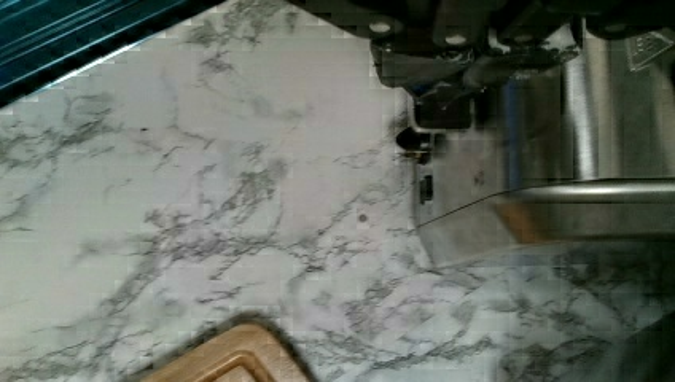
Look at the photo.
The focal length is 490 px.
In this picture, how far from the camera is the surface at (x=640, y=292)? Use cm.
about 37 centimetres
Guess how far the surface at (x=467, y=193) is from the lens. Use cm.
about 24 centimetres
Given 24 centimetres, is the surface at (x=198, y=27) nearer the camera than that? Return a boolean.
false
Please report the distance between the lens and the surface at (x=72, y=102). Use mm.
about 364 millimetres
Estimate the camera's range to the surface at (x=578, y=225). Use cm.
about 19 centimetres
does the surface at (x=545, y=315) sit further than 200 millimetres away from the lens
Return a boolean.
true
